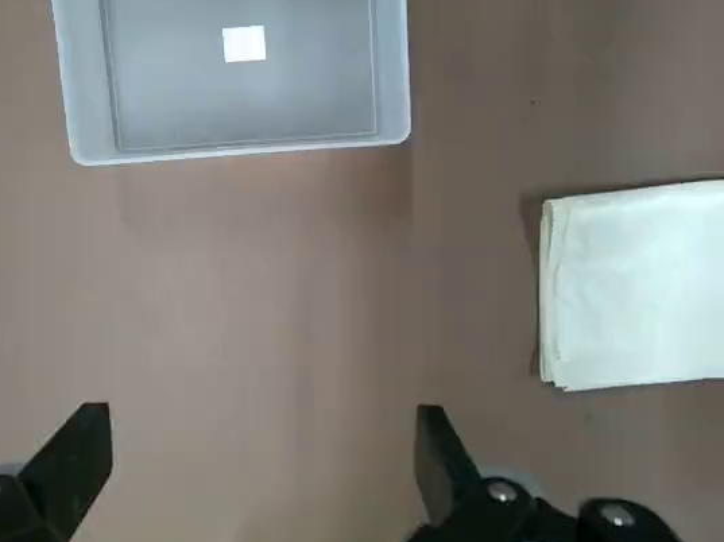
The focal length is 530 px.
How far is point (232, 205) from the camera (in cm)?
60.0
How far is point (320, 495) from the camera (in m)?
0.654
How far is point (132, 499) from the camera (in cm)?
65.1
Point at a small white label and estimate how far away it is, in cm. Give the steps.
Pixel: (244, 43)
Endpoints: (224, 46), (264, 42)
Size in the image = √((264 − 224)² + (46 − 42)²) = 40 px
Actual size ≈ 4.5 cm
Distance from the camera = focal length × actual size / size in the image = 530 × 4.5 / 40 = 59.6 cm
